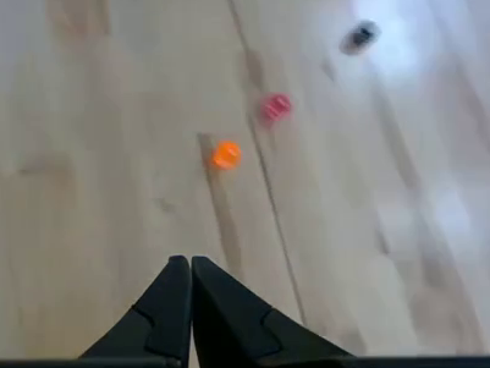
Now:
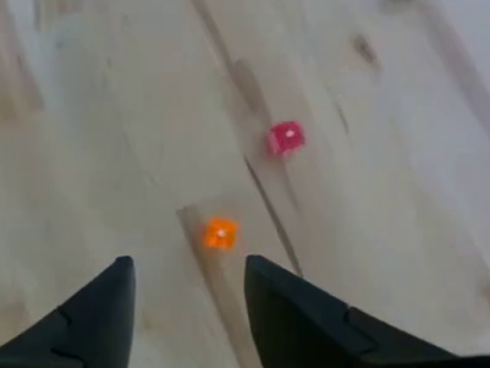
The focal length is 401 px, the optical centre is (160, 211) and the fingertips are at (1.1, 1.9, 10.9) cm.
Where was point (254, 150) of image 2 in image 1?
[253, 110]
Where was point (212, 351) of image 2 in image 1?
[207, 234]
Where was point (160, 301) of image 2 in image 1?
[177, 193]
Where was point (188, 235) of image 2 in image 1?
[202, 152]
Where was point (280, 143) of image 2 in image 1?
[272, 108]
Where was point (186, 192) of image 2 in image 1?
[204, 124]
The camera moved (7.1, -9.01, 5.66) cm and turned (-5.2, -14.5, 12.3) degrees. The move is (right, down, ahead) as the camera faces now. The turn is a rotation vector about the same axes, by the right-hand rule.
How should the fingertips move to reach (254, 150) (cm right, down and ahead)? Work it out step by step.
In image 1: (253, 110)
Lens distortion: small
With the camera's turn undone = (253, 110) rotated by (5.2, 14.5, -12.3) degrees = (341, 27)
Disparity in y = 27 - 150 = -123 px
Pixels from centre = 27 - 211 = -184 px
Depth = (focal length * move down - pixels from centre * move ahead) / disparity = (401 * (-9.01) - (-184) * 5.66) / (-123) = (-3613.01 - (-1041.44)) / (-123) = -2571.57 / (-123) = 20.9 cm
Right of the camera = (x - centre x) * depth / focal length = (254 - 160) * 20.9 / 401 = 4.9 cm
Down from the camera = (y - centre y) * depth / focal length = (150 - 211) * 20.9 / 401 = -3.2 cm
Offset = (right, down, depth) - fingertips = (4.9, -3.2, 20.9) - (1.1, 1.9, 10.9) = (3.8, -5.1, 10.0) cm
Between the fingers? no
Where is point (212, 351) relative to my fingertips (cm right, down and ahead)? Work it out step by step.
In image 1: (207, 234)
Lens distortion: small
With the camera's turn undone = (207, 234) rotated by (5.2, 14.5, -12.3) degrees = (315, 175)
Disparity in y = 175 - 351 = -176 px
Pixels from centre = 175 - 211 = -36 px
Depth = (focal length * move down - pixels from centre * move ahead) / disparity = (401 * (-9.01) - (-36) * 5.66) / (-176) = (-3613.01 - (-203.76)) / (-176) = -3409.25 / (-176) = 19.4 cm
Right of the camera = (x - centre x) * depth / focal length = (212 - 160) * 19.4 / 401 = 2.5 cm
Down from the camera = (y - centre y) * depth / focal length = (351 - 211) * 19.4 / 401 = 6.8 cm
Offset = (right, down, depth) - fingertips = (2.5, 6.8, 19.4) - (1.1, 1.9, 10.9) = (1.4, 4.9, 8.5) cm
Between the fingers? no
